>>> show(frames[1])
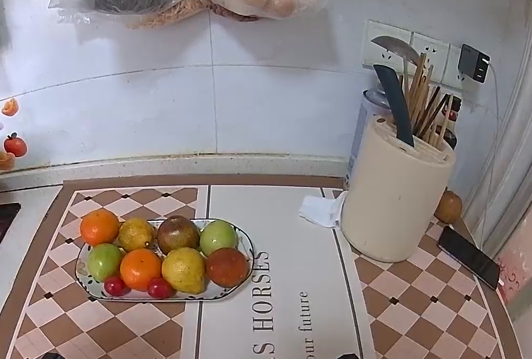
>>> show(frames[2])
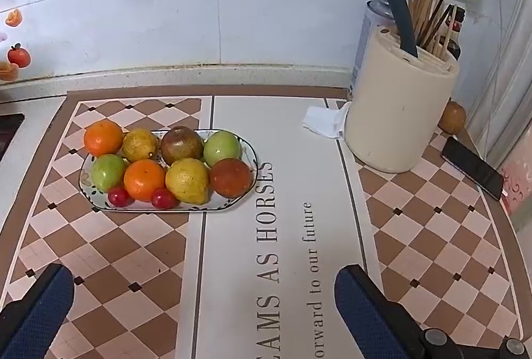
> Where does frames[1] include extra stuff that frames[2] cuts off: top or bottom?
Top.
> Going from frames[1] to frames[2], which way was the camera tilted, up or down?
Down.
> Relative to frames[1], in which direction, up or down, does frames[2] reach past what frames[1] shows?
Down.
